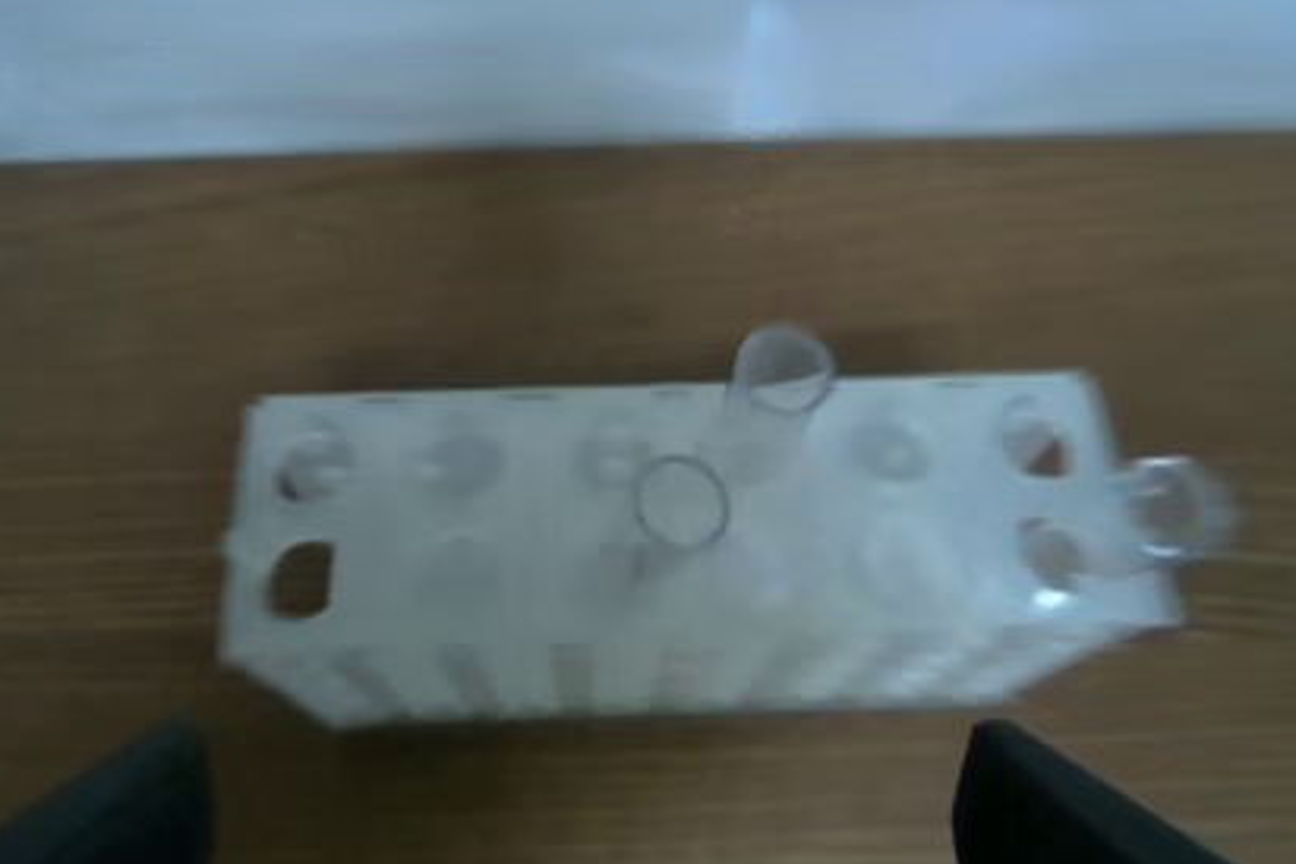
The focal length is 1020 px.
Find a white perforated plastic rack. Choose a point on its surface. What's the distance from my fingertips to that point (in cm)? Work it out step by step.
Where the fingertips would meet: at (581, 783), depth ~ 9.7 cm
White perforated plastic rack: at (506, 610), depth ~ 19.9 cm
Ahead = object depth - fingertip depth = 19.9 - 9.7 = 10.2 cm
Right of the fingertips ~ -1.5 cm
Down from the fingertips ~ 0.4 cm
Distance = sqrt(ahead**2 + right**2 + down**2) = sqrt(10.2**2 + (-1.5)**2 + 0.4**2) = 10.3 cm
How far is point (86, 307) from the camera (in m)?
0.335
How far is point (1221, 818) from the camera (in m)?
0.260
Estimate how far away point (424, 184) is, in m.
0.356
